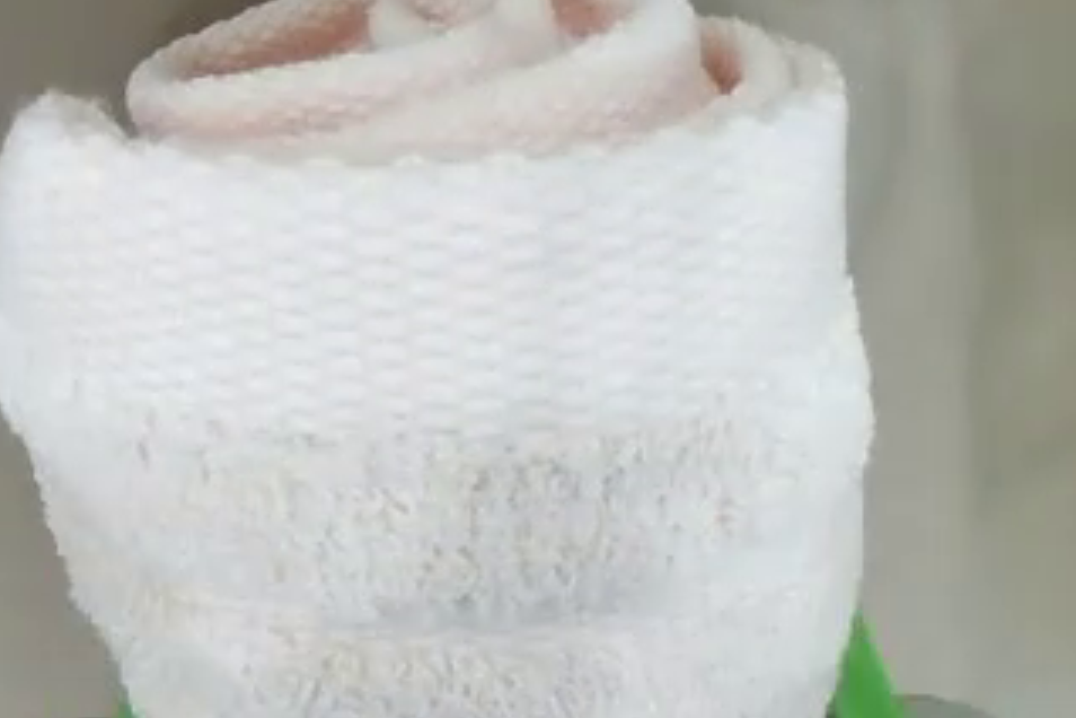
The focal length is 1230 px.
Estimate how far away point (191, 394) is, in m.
0.082
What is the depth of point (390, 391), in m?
0.079
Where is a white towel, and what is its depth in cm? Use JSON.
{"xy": [428, 374], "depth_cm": 7.9}
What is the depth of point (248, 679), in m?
0.091
